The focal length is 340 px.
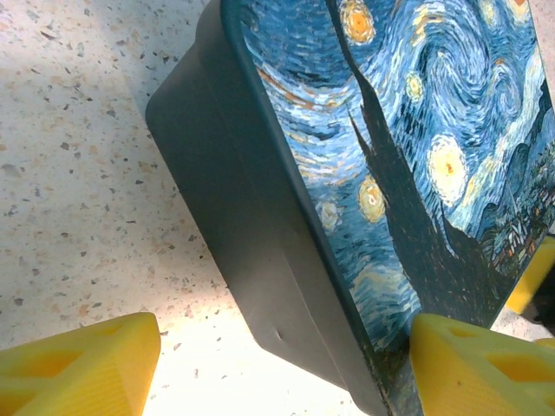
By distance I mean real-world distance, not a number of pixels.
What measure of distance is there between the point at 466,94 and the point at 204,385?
149 mm

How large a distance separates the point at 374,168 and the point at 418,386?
0.191ft

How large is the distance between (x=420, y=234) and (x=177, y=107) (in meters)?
0.082

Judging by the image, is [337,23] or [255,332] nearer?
[337,23]

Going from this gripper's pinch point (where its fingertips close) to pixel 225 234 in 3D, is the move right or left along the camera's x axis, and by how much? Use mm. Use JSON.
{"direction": "left", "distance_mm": 19}

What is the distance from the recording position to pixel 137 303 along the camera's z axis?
4.83 inches

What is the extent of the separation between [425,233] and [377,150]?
31 millimetres

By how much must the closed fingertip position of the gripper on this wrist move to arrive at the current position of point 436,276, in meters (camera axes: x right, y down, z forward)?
(0.047, -0.013, 0.009)

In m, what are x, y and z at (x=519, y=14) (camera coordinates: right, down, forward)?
(0.110, -0.088, 0.152)

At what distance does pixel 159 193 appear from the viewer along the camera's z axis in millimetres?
130

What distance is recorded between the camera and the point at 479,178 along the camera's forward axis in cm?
12.2

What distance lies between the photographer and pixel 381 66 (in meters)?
0.093

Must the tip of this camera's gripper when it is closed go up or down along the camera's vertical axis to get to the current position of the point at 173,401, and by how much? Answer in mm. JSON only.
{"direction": "down", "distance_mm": 40}

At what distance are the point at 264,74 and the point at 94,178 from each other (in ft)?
0.261

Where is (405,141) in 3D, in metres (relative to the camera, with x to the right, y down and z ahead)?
(0.037, -0.019, 0.097)

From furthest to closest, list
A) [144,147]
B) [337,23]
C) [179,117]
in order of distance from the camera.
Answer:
[144,147] > [179,117] > [337,23]

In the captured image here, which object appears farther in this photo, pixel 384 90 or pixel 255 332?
pixel 255 332

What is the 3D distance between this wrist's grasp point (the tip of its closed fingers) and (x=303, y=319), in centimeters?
1.2

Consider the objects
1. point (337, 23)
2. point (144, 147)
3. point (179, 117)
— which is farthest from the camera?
point (144, 147)

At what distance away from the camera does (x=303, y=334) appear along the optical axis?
0.108 m

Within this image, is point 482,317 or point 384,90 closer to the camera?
point 384,90

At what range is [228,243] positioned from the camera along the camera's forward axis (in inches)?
4.72

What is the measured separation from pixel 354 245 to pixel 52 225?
9.7 centimetres

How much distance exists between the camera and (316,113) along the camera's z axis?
3.06 inches

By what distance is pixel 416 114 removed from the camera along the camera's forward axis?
10.1 centimetres

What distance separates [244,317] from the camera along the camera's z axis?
14.4 centimetres

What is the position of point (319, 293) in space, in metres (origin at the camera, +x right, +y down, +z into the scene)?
(0.010, 0.021, 0.083)
